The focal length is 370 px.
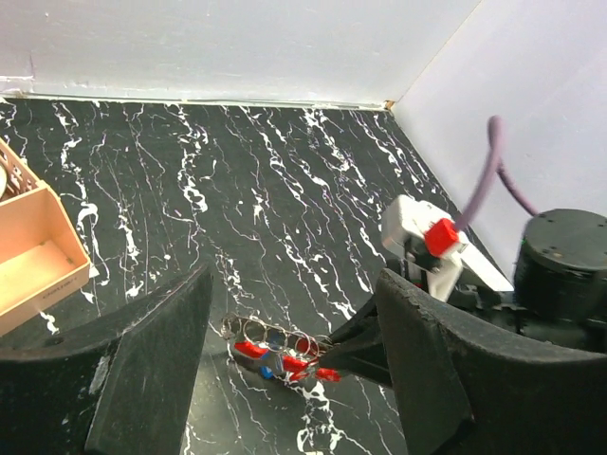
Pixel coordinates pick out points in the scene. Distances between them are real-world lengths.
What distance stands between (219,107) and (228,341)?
39.0 centimetres

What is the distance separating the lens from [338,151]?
69.3 cm

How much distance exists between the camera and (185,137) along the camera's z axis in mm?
543

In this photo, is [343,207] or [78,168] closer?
[78,168]

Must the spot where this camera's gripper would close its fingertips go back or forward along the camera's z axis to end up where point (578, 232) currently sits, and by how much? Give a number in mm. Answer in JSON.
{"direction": "forward", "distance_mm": 75}

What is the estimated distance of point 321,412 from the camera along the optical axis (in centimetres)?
40.7

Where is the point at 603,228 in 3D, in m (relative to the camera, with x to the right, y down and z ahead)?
(0.187, -0.001, 0.223)

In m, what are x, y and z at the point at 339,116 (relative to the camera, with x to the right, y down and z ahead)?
(0.087, -0.233, 0.762)

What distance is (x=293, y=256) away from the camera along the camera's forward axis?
1.675 ft

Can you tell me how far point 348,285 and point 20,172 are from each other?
39.8 centimetres

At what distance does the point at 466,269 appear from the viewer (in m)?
0.258

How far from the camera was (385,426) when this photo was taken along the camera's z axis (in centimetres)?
43.2

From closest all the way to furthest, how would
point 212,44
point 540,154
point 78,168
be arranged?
1. point 78,168
2. point 212,44
3. point 540,154

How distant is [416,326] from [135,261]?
14.75 inches

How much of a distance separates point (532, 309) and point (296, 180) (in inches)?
16.08

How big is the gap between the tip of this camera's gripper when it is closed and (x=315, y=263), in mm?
373

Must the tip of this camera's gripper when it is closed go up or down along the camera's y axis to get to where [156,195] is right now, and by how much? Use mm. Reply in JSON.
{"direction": "up", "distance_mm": 62}

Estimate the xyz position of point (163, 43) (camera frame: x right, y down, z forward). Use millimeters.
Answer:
(-187, -263, 518)

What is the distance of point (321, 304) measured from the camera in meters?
0.487

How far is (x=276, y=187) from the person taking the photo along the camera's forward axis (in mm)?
569

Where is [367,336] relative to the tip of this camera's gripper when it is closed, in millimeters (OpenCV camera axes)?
(59, 67, 151)

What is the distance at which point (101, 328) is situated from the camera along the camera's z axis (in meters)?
0.085

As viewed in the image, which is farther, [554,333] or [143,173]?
[143,173]

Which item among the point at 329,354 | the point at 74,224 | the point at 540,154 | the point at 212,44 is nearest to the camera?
the point at 329,354

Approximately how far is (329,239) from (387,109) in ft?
1.605

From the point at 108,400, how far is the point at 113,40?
0.540 metres

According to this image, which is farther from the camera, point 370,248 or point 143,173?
point 370,248
